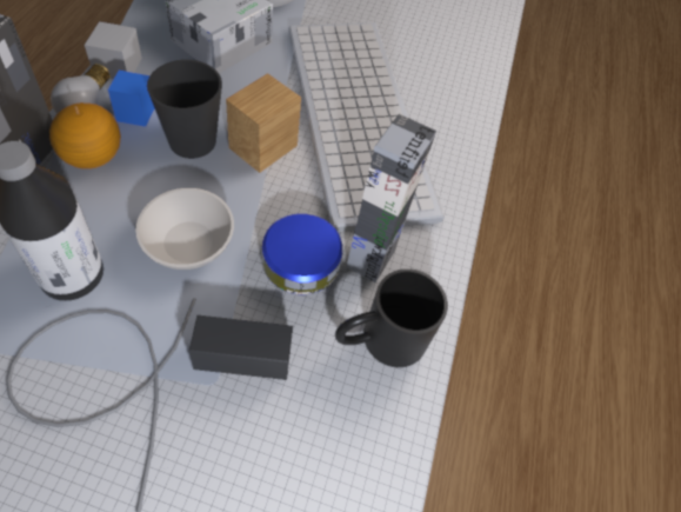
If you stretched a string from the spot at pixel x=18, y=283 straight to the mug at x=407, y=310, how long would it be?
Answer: ~39.9 cm
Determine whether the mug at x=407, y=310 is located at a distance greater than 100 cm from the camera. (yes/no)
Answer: no
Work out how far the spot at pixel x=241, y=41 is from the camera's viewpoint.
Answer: ~76.9 cm
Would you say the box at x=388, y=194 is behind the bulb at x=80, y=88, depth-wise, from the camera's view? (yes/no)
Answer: no
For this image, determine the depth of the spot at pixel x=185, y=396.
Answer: ~54.3 cm
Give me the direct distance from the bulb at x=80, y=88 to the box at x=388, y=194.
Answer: ~40.8 cm
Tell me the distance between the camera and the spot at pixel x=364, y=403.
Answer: ~56.0 cm
